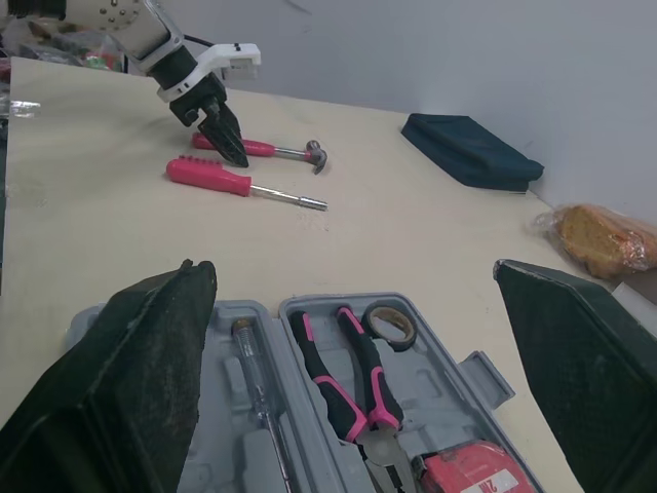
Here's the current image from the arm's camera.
How far away from the viewer does the spot at pixel (121, 306) sit?
Approx. 66 millimetres

Let me know the depth of the slim tester at (257, 395).
Approx. 240 millimetres

The spot at pixel (224, 135) is how far from the camera?
Approx. 464 millimetres

